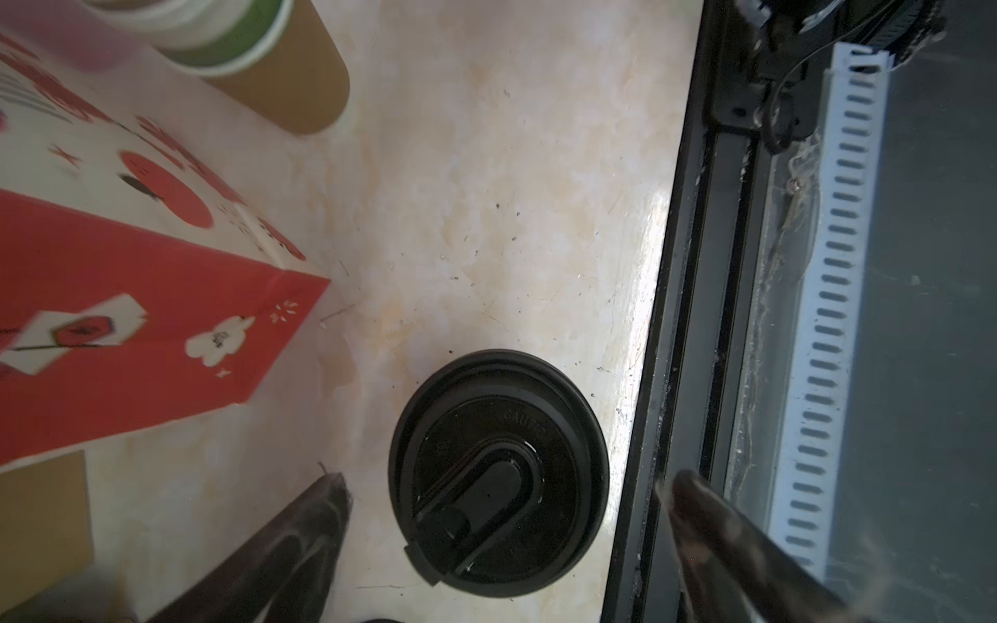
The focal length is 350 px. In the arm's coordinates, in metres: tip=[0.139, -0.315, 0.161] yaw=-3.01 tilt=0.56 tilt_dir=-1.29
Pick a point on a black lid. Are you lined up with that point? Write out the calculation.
Black lid: at (500, 463)
Spot straight below the gripper: (509, 454)
Error right in the picture ≈ -0.003 m
Error up in the picture ≈ -0.003 m
Picture right, in the arm's axes = (cos(yaw), sin(yaw)) = (cos(-3.01), sin(-3.01)) = (-0.991, -0.131)
Picture up, in the arm's axes = (-sin(yaw), cos(yaw)) = (0.131, -0.991)
Move = error right · picture right + error up · picture up = -0.003 · (-0.991, -0.131) + (-0.003) · (0.131, -0.991) = (0.003, 0.003) m
New position = tip + move = (0.139, -0.315) + (0.003, 0.003) = (0.142, -0.312) m
Length of the move = √(0.003² + 0.003²) = 0.004 m
Lined up (within 0.02 m)? 0.004 < 0.02, so yes
